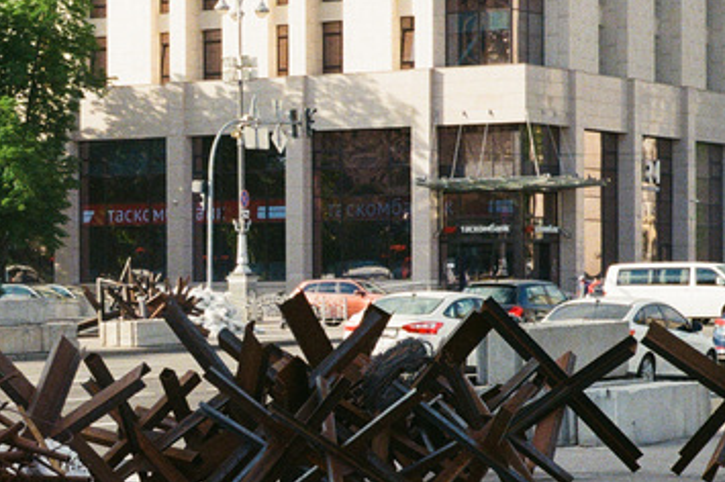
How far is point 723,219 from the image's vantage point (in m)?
78.7

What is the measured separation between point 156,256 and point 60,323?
102ft

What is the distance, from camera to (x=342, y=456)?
14.1 metres

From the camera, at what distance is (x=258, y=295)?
224ft

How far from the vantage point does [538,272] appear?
69.0 meters

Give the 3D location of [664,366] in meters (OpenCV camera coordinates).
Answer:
(4.51, 1.88, 29.84)

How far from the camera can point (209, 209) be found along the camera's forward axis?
62925mm

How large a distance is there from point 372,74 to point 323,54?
2.67 metres

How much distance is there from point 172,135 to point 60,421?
5905 cm

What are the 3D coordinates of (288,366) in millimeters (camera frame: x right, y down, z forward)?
(-543, 927, 14480)

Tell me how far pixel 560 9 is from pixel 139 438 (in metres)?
56.5

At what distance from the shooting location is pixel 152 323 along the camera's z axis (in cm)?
4445

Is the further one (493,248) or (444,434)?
(493,248)

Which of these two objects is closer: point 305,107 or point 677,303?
point 677,303

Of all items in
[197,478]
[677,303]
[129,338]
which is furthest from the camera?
[677,303]

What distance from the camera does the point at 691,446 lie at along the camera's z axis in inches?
664

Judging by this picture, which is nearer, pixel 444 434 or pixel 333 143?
pixel 444 434

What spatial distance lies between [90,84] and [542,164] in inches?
646

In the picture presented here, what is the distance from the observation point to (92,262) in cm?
7519

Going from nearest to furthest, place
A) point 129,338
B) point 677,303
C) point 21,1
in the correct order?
point 129,338 < point 677,303 < point 21,1

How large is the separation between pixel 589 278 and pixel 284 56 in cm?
1368

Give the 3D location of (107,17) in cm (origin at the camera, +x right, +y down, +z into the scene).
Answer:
(-975, -856, 7440)

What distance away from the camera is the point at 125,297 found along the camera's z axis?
49088 millimetres
